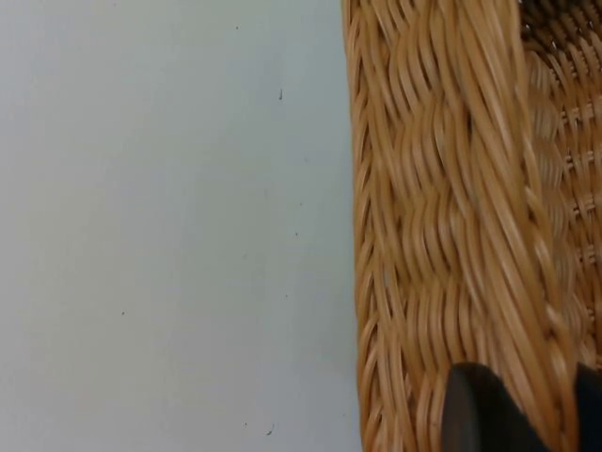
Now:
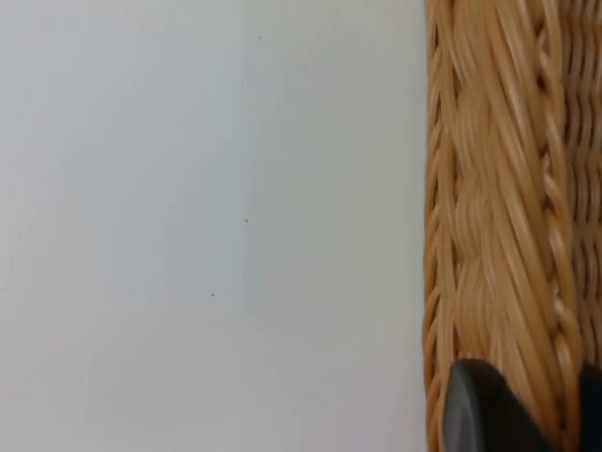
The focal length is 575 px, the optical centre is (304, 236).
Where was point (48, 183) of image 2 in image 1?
out of view
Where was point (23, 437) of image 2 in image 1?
out of view
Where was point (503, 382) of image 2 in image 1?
on the gripper
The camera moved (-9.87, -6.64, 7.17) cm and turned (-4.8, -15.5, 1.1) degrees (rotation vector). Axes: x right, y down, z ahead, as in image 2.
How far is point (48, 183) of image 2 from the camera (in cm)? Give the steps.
Match in image 1: out of view, so can't triangulate
Depth ≈ 15.8 cm
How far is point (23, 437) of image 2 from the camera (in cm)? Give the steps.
Match in image 1: out of view, so can't triangulate
Depth ≈ 14.8 cm
